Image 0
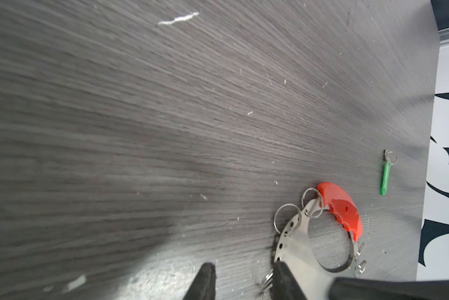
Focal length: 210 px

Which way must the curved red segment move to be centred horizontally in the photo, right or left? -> Left
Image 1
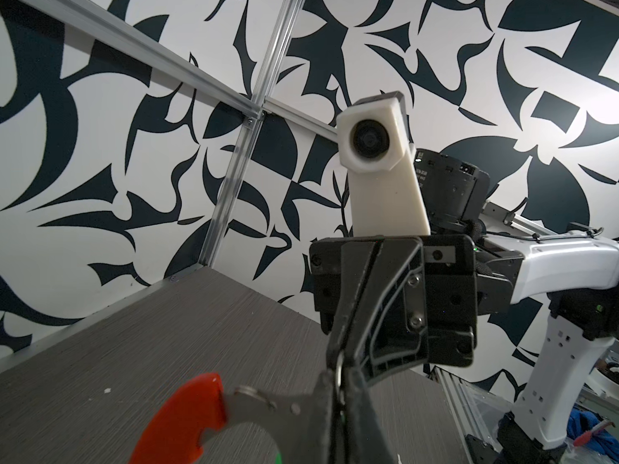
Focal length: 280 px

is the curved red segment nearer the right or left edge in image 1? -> Left
